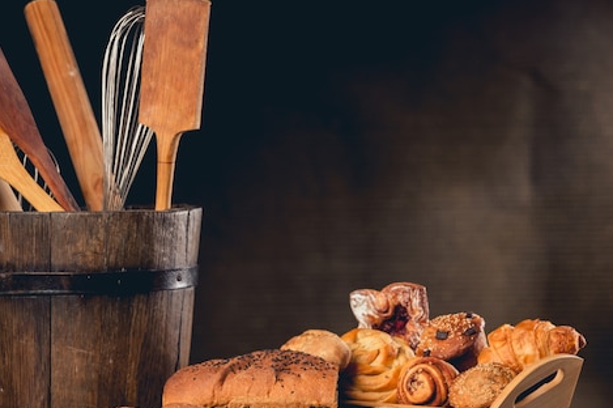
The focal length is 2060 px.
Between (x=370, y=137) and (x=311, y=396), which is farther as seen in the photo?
(x=370, y=137)

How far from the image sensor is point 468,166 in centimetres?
523

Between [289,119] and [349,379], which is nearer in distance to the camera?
[349,379]

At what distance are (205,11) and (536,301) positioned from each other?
5.15 feet

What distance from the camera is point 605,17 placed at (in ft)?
17.2

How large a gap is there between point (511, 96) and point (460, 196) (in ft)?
0.94

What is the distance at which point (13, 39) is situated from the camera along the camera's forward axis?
16.3 ft

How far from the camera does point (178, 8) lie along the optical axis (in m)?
4.05

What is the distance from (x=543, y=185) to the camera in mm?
5247

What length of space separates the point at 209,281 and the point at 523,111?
902 mm

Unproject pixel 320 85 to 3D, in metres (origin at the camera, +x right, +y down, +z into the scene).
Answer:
(0.04, -0.30, 5.17)

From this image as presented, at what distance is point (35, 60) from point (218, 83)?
0.46 m

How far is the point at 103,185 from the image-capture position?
417 centimetres

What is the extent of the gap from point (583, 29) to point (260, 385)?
1857 mm

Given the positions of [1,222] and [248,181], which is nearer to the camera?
[1,222]

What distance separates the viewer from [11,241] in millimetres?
3807

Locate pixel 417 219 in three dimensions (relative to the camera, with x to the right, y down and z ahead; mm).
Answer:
(282, 38, 5240)

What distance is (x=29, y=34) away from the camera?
16.4 feet

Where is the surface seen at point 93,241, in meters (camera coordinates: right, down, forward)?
(-0.39, 0.07, 3.82)

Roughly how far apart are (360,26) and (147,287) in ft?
4.83

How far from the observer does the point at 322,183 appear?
519cm
